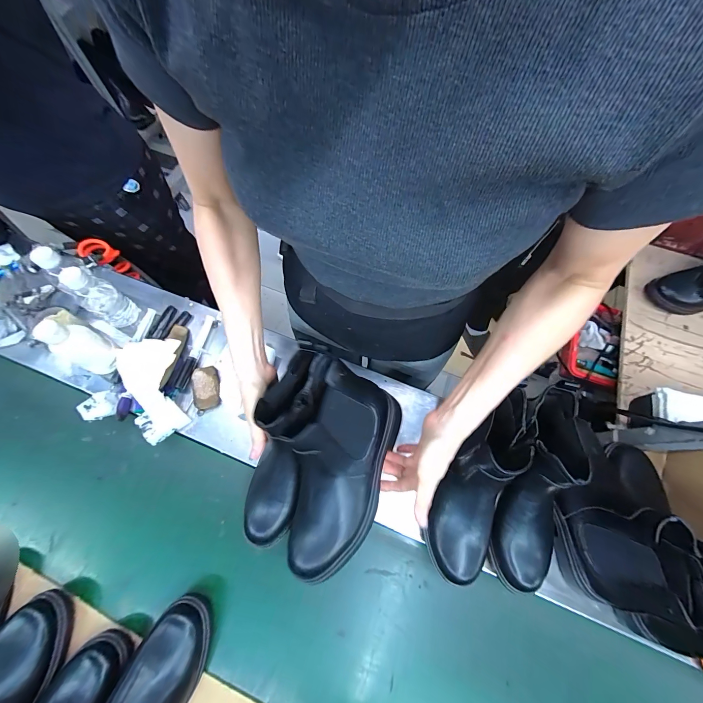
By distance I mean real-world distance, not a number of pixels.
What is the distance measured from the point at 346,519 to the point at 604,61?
446mm

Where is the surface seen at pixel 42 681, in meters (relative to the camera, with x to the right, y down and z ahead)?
(-0.414, 0.442, 0.407)

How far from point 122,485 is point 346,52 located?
66.4cm

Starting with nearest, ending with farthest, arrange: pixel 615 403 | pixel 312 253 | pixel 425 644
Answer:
pixel 312 253 → pixel 425 644 → pixel 615 403

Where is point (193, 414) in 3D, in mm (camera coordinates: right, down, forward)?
(-277, 110, 532)

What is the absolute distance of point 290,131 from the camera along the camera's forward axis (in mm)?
182

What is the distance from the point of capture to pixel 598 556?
406mm

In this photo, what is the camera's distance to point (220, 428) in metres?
0.52

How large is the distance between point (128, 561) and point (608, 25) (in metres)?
0.76

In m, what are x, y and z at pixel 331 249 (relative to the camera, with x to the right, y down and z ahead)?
(-0.016, -0.083, 0.244)

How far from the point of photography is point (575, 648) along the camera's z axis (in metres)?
0.46

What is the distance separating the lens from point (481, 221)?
19.4 centimetres

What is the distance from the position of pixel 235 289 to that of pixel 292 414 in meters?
0.17

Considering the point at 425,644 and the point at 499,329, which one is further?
the point at 425,644

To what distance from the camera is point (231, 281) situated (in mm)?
384

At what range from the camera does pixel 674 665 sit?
0.44m

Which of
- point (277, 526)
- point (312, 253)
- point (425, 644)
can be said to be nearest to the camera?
point (312, 253)

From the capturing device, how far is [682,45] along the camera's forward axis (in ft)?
0.38

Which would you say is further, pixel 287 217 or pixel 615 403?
pixel 615 403

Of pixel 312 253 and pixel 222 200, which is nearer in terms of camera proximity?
pixel 312 253

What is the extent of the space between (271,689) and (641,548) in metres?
0.52

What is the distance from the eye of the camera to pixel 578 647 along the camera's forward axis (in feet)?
1.51

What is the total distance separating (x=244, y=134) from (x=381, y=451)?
0.37 meters
